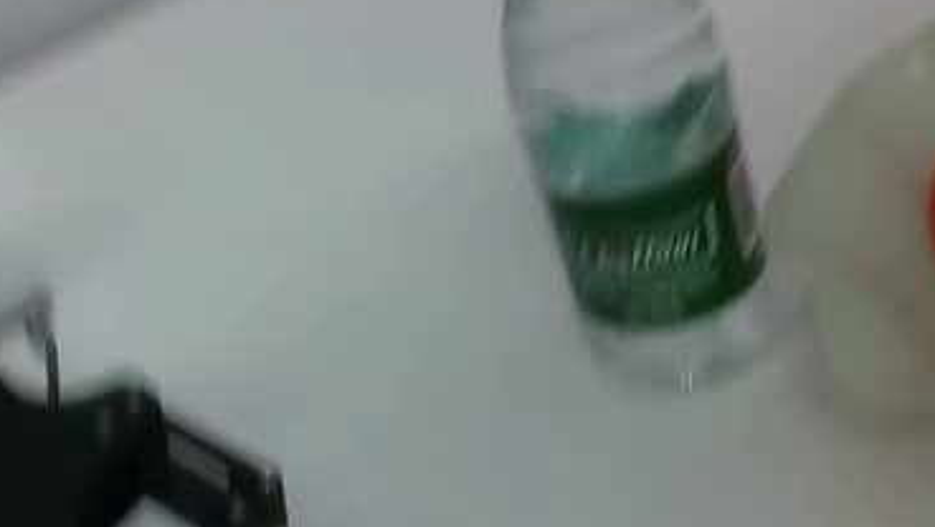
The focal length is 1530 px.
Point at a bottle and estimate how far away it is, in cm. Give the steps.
Location: (614, 57)
Endpoints: (519, 128), (724, 60)
Size in pixels = sqrt((724 - 519)**2 + (128 - 60)**2) = 216 px
Physical size ~ 5.8 cm
Distance = focal length * physical size / size in pixels = 1530 * 5.8 / 216 = 41.1 cm
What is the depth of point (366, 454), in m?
0.505
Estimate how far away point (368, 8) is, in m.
0.746
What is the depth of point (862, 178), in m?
0.463
